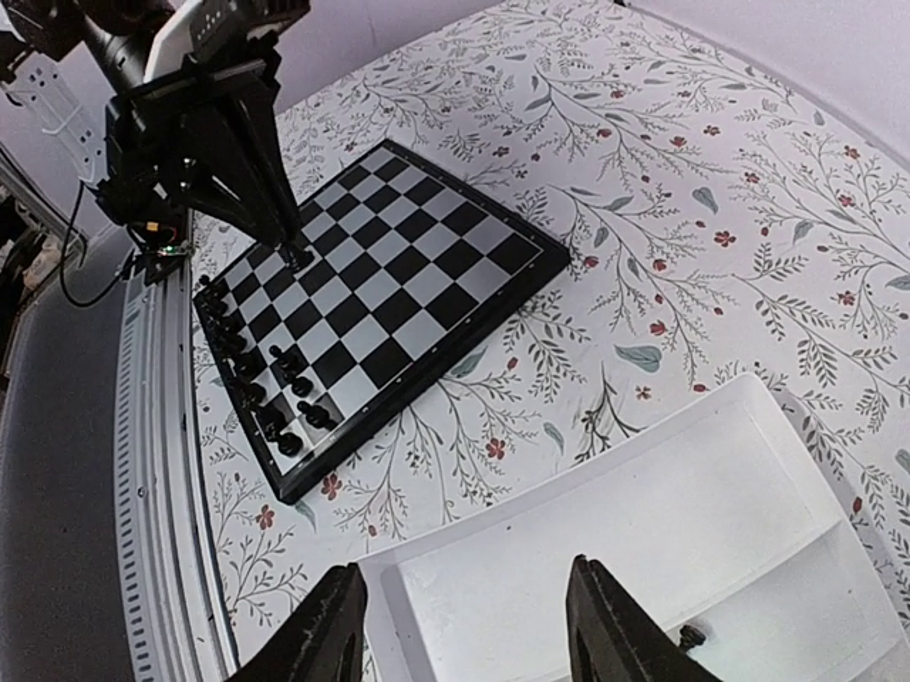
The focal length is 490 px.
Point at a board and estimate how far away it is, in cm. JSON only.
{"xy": [421, 266], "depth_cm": 38.8}
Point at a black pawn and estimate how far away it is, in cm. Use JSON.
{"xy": [289, 444], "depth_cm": 33.1}
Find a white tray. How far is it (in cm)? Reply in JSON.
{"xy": [713, 515], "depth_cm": 24.0}
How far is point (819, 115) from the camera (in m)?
0.363
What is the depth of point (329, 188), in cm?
49.4
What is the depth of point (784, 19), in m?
0.370
